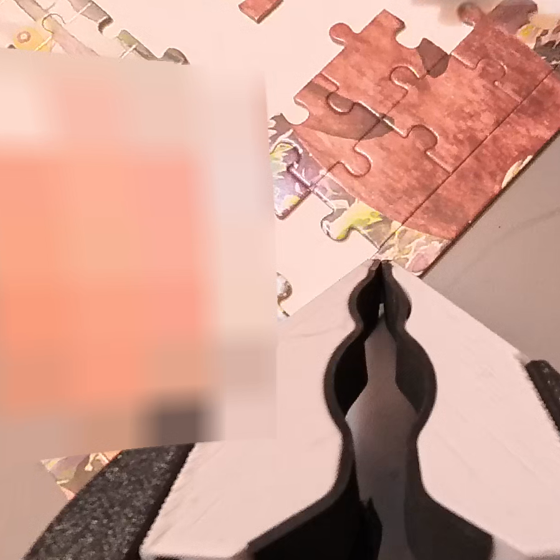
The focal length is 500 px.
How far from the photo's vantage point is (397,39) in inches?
7.08

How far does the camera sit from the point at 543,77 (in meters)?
0.157

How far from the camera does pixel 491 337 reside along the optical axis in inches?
3.72

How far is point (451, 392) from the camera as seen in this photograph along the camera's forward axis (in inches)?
3.25

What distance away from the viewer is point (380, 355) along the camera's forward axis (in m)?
0.146
